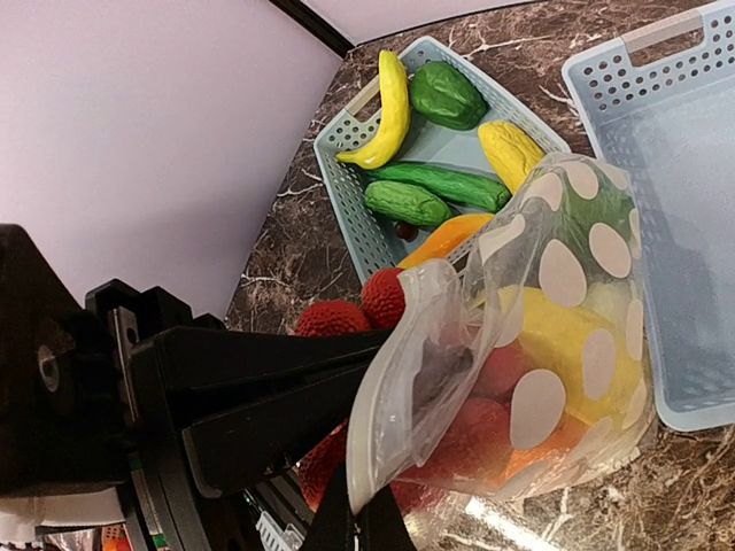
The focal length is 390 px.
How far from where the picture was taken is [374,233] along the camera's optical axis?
0.434 m

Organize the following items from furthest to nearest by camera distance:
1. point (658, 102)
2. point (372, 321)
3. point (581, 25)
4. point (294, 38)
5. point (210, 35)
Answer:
point (294, 38) > point (210, 35) > point (581, 25) > point (658, 102) > point (372, 321)

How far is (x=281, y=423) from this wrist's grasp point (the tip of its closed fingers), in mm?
24

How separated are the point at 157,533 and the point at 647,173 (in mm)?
392

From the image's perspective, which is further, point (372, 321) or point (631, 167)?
point (631, 167)

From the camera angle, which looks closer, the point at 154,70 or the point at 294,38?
the point at 154,70

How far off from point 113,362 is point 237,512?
0.189 feet

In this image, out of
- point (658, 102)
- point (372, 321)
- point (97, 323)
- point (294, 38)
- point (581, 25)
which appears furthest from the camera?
point (294, 38)

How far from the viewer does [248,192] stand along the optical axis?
0.715 metres

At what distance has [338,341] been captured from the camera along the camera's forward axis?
11.4 cm

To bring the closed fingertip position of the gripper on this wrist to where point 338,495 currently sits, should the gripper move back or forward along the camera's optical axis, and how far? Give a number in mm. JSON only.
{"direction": "back", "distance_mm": 19}

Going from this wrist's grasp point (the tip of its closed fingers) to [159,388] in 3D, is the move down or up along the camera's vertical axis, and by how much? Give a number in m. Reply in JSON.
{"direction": "up", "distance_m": 0.022}

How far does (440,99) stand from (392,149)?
0.287 ft

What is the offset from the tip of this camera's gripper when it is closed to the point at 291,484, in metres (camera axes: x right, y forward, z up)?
(-0.082, 0.346, -0.208)

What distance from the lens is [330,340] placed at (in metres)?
0.114

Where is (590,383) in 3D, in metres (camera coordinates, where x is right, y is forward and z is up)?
(0.085, 0.123, -0.039)

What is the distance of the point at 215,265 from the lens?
2.298ft

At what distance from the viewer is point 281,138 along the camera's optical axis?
735 mm

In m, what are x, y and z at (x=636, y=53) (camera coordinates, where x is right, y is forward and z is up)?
(0.251, 0.251, 0.200)

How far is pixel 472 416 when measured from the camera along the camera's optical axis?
0.108 metres

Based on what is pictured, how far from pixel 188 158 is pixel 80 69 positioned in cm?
25.7

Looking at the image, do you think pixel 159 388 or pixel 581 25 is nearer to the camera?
pixel 159 388

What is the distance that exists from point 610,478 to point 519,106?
11.98 inches

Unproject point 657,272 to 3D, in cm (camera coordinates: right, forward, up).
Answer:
(23.5, 24.6, 0.3)

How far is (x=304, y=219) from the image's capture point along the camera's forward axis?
0.612 m

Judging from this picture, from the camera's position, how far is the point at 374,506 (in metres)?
0.070

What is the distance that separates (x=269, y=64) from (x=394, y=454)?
77.7cm
